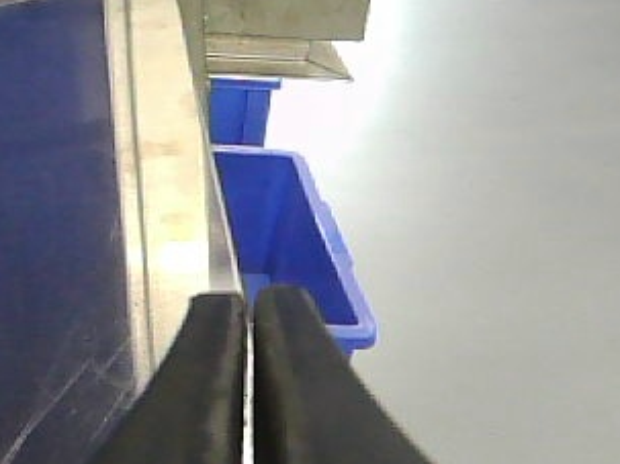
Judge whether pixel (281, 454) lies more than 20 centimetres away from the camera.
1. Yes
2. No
2
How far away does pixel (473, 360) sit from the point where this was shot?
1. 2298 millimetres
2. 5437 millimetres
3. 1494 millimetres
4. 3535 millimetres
3
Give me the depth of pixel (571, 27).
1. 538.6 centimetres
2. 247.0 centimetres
2
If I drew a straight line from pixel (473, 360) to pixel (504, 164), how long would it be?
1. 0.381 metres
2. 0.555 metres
2
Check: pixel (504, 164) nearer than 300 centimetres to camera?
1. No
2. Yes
2
